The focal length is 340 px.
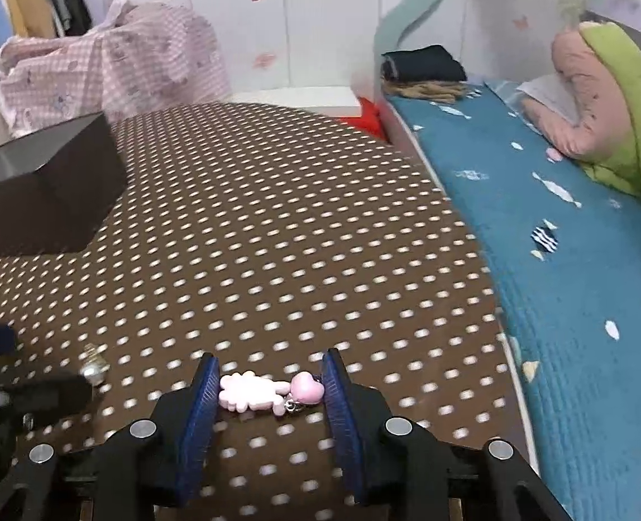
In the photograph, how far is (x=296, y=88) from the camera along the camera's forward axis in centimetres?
145.3

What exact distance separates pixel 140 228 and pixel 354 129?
0.21 meters

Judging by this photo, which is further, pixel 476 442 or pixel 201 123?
pixel 201 123

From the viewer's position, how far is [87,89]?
675 millimetres

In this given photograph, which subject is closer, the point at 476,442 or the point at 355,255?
the point at 476,442

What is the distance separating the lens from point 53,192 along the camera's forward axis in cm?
16.5

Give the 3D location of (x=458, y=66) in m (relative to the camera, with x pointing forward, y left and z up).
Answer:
(1.157, -0.579, 0.775)

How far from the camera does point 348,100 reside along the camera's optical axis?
130.9cm

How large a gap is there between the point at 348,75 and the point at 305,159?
1.42 m

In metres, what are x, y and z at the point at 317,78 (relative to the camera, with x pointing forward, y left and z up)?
(1.459, -0.015, 0.847)

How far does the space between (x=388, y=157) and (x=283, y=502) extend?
0.829ft

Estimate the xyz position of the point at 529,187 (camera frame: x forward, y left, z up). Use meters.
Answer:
(0.808, -0.578, 0.204)

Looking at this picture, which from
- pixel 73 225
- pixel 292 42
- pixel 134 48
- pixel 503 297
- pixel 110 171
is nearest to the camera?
pixel 73 225

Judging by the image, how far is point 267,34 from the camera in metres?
1.29

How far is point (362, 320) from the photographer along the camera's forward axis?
160 millimetres

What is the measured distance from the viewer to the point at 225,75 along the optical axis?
1263 mm

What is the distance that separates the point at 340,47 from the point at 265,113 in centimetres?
129.3

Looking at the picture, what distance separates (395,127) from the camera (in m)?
1.22

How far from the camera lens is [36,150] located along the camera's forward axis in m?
0.18

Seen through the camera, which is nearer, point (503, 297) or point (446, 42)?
point (503, 297)

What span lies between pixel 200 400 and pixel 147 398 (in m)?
0.07

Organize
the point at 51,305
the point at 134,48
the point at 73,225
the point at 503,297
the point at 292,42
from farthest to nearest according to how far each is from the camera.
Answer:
the point at 292,42 → the point at 134,48 → the point at 503,297 → the point at 73,225 → the point at 51,305

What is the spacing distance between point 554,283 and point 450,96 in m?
0.95
